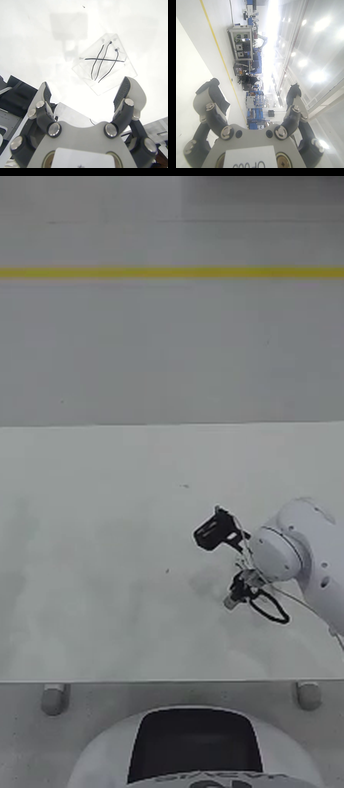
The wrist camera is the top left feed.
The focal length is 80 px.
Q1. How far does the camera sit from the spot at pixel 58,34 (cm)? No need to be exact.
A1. 14 cm

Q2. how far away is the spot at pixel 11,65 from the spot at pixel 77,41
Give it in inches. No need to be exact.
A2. 7 in

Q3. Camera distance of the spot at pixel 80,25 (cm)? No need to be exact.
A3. 13 cm

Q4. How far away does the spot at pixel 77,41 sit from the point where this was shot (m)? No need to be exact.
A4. 0.15 m

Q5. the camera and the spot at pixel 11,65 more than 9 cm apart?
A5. yes

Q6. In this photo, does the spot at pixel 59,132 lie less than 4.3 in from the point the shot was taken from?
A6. yes

